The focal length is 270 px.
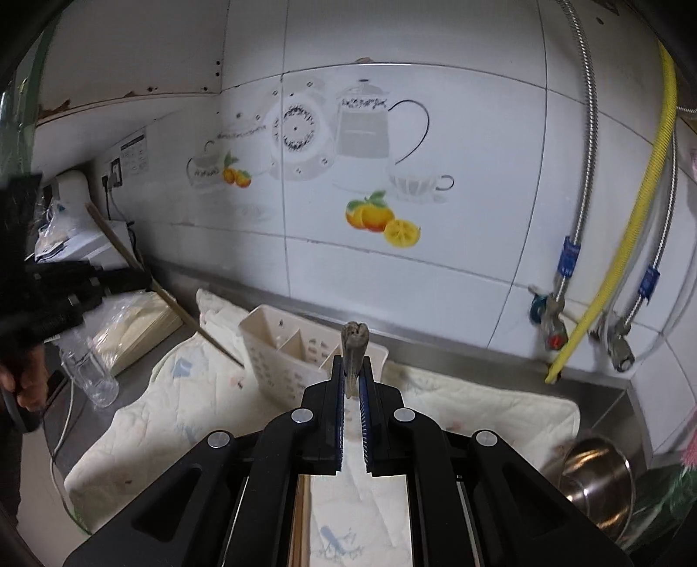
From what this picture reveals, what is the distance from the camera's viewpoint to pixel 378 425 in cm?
7.7

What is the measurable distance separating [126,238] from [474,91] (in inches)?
28.40

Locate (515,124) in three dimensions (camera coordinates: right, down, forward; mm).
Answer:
(184, -188, 205)

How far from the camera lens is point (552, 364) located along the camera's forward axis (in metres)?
0.32

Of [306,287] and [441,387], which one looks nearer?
[441,387]

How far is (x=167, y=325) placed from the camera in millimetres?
516

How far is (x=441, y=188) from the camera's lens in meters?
0.28

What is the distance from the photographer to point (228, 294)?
47.9 cm

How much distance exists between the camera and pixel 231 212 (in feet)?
1.37

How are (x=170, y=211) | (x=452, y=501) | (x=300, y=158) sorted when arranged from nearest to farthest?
(x=452, y=501)
(x=300, y=158)
(x=170, y=211)

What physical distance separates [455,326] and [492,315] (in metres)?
0.06

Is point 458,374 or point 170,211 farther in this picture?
point 170,211

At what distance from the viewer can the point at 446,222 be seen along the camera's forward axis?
299 mm

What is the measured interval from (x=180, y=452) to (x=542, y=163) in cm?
61.3

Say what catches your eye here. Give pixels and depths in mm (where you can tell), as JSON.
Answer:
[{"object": "quilted cloth", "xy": [479, 406], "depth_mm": 358}, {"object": "cream utensil caddy", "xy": [279, 349]}]

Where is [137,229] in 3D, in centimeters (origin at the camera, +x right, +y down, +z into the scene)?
(-61.5, -19.6, 58.7)

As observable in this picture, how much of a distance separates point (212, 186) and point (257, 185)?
0.359 feet

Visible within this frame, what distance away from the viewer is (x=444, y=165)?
0.870ft
